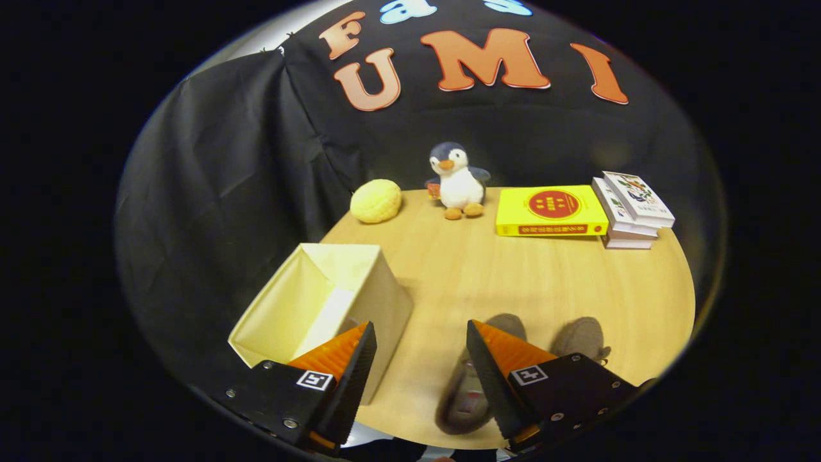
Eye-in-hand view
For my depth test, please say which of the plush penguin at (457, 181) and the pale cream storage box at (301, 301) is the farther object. plush penguin
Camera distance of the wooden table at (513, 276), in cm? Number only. 37
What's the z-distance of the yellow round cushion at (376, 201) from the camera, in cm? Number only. 60
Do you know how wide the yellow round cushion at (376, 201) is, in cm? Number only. 16
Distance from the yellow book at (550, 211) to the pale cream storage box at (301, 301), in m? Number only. 0.58
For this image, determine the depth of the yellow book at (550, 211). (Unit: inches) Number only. 16
